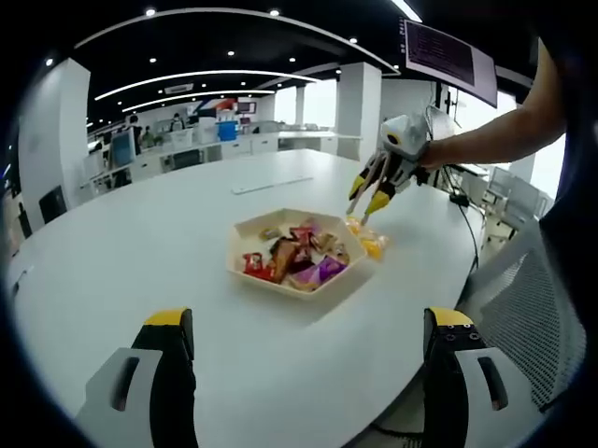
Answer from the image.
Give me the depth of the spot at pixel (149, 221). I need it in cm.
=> Maybe 39 cm.
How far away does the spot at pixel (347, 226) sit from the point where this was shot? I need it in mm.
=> Roughly 345 mm from the viewpoint.
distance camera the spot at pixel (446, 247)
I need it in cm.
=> Close to 34 cm.
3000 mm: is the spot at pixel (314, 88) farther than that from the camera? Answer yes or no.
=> yes
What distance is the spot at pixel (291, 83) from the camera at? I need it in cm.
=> Roughly 522 cm.
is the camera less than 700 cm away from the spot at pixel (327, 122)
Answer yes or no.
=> yes
